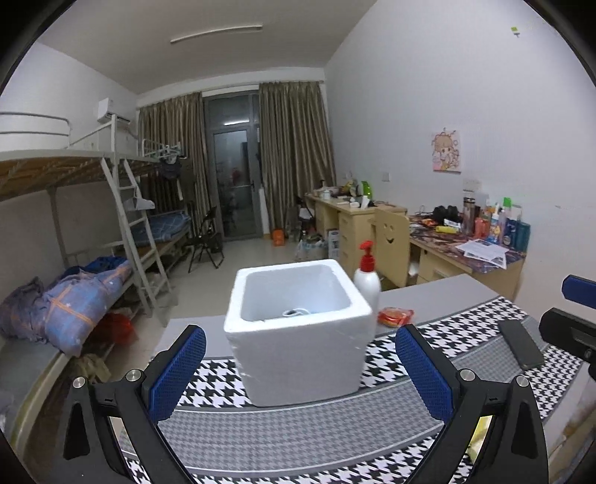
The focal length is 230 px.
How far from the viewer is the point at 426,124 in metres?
1.37

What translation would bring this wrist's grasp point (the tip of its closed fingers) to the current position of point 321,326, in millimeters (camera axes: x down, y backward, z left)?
(40, -118, -25)

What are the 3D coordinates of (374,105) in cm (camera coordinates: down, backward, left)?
(-168.6, -201.6, -81.6)

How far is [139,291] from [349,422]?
6.757ft

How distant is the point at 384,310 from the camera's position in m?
0.50

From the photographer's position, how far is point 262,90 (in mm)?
3030

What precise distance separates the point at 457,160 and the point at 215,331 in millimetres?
1668

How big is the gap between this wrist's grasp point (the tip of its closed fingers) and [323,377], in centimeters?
20.1

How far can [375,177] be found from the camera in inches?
95.11

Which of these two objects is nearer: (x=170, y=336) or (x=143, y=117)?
(x=170, y=336)

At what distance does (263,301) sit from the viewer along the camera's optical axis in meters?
0.41

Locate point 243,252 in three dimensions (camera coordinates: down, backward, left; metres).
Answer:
(-0.100, -3.353, 0.835)

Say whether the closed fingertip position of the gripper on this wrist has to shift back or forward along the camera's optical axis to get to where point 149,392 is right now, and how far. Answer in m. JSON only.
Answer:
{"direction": "back", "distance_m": 0.075}

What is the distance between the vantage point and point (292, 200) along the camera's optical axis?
3715mm

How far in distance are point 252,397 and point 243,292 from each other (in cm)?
15.8

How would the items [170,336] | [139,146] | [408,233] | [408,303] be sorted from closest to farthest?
[170,336] → [408,303] → [408,233] → [139,146]

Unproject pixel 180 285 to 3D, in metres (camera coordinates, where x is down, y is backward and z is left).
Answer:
(0.298, -2.405, 1.383)

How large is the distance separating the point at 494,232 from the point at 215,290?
2.39m

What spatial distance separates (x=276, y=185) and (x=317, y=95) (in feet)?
5.92

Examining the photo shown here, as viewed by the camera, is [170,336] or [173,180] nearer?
[170,336]

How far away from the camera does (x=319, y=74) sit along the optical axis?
10.085ft

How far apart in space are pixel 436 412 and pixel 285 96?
4161mm

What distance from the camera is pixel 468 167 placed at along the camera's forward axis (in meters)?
1.10

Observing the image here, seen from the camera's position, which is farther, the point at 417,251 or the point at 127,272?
the point at 127,272

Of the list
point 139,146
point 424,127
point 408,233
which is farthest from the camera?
point 139,146

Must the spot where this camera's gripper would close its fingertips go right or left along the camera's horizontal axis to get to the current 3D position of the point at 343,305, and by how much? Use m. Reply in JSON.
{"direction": "right", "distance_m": 0.063}

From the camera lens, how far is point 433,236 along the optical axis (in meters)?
1.05
